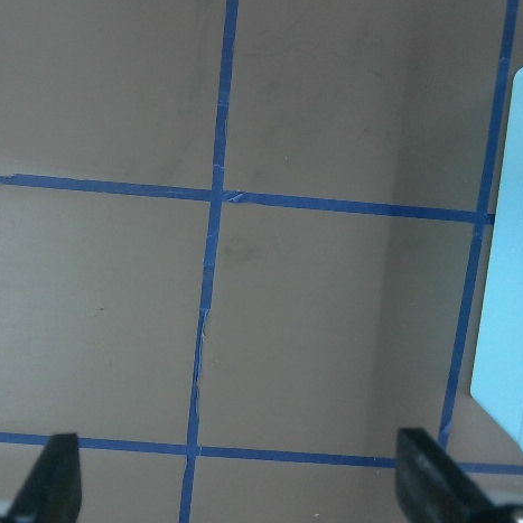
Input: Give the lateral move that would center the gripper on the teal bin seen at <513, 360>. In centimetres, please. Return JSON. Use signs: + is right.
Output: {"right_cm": 24.6}
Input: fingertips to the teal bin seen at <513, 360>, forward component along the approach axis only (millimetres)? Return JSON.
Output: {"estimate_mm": 260}
